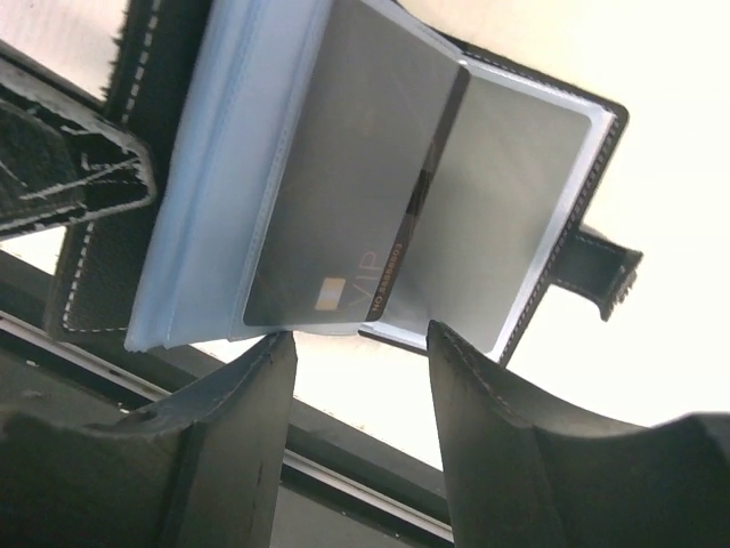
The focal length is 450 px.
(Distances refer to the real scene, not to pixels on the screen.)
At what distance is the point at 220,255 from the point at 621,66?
0.472 feet

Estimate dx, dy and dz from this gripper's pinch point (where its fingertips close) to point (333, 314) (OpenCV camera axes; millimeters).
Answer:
(-10, -5, -2)

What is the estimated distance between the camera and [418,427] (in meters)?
0.19

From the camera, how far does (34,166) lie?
2.97 inches

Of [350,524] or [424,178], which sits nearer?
[424,178]

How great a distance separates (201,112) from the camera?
0.286 feet

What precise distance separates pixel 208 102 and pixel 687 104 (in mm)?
159

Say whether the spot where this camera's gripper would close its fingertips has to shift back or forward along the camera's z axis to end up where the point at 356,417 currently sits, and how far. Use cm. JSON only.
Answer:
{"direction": "forward", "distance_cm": 3.7}

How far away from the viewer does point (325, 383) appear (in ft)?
0.59

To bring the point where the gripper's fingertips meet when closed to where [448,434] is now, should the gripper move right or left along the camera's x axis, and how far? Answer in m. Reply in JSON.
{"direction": "right", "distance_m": 0.022}

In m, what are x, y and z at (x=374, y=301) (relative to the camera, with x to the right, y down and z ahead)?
(0.002, 0.009, 0.161)

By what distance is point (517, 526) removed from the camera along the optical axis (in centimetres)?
6.9

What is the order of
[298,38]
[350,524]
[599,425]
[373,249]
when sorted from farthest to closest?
1. [350,524]
2. [373,249]
3. [298,38]
4. [599,425]

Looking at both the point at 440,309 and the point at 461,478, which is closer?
the point at 461,478

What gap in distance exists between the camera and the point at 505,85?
0.494 ft

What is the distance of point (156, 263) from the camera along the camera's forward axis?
97 millimetres

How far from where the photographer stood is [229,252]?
0.11 meters

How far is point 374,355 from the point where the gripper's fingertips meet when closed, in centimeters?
3.2

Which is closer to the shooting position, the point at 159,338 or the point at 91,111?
the point at 91,111

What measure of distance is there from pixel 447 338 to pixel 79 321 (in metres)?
0.10

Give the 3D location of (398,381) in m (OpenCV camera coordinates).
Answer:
(0.012, 0.043, 0.182)

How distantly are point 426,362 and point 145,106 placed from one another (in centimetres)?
13.3

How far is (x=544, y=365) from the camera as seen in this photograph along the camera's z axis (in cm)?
18.3

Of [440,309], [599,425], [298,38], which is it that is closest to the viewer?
[599,425]

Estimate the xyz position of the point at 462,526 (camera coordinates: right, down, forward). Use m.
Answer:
(0.021, 0.055, 0.098)

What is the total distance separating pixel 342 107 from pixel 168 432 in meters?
0.09
